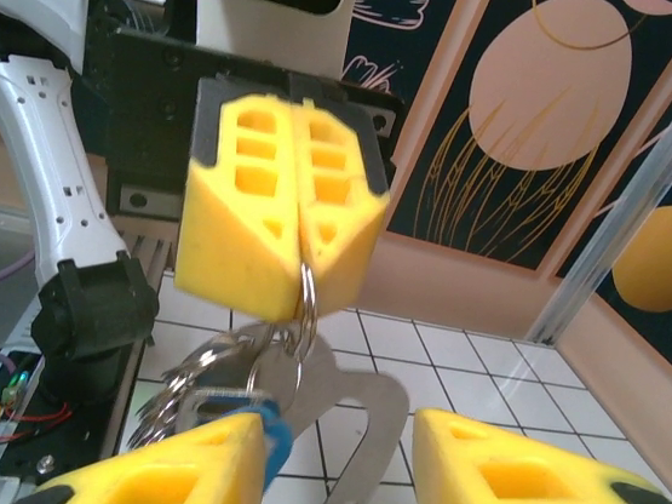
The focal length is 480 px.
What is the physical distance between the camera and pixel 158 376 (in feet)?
1.670

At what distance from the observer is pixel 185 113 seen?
0.152 m

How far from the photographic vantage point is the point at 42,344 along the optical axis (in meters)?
0.384

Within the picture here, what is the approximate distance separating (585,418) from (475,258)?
30.1 cm

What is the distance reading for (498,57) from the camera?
67.7cm

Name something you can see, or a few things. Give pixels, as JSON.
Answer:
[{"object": "key", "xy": [276, 437]}, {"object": "keyring", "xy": [308, 325]}, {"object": "flat silvery clasp", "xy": [384, 412]}]

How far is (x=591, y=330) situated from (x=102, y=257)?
2.711 feet

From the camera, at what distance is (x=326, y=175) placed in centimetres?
12.2

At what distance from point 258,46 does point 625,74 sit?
2.462 feet

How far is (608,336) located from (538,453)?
2.926ft

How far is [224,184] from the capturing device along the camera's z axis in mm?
107

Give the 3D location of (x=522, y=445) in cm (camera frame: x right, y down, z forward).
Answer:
(2.9, 3.0, 7.4)

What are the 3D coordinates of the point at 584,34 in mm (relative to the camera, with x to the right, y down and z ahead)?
(351, -307, 680)

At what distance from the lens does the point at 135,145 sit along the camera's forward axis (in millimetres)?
154

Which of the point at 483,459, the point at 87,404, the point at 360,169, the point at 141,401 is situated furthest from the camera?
the point at 141,401

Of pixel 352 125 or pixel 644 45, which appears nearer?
pixel 352 125

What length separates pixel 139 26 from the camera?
0.835 feet

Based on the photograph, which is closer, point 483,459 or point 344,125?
point 483,459
